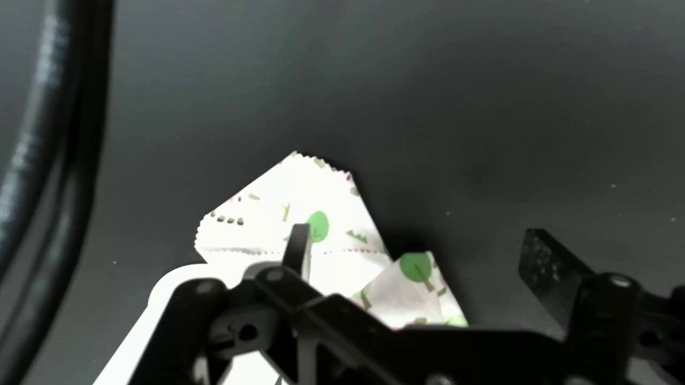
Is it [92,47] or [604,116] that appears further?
[92,47]

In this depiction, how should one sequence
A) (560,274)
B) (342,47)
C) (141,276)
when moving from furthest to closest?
(141,276), (342,47), (560,274)

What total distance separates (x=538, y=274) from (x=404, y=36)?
10.3 cm

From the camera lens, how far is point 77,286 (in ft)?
0.779

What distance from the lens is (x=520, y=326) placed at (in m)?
0.198

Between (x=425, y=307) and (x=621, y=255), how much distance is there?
91 millimetres

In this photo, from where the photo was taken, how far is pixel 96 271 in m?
0.230

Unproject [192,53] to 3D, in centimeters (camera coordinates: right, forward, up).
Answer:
(-6.4, 16.6, 6.0)

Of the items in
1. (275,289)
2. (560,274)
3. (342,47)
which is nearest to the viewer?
(275,289)

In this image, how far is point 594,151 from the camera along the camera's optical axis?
0.157 metres

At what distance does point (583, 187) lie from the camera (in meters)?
0.163

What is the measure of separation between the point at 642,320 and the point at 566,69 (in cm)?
8.9

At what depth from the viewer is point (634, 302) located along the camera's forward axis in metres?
0.105

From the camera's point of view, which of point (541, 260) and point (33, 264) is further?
point (33, 264)

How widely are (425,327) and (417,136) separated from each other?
0.090 m

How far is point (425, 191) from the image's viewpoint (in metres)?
0.176

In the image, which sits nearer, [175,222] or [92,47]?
[92,47]

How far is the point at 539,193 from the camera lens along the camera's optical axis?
0.167 m

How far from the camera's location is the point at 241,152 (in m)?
0.182

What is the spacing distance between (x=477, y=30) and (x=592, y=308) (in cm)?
10.2

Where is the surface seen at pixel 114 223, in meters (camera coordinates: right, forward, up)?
(-0.124, 0.212, -0.016)

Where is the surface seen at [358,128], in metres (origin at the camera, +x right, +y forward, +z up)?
(0.006, 0.168, 0.028)

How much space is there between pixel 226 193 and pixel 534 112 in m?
0.142
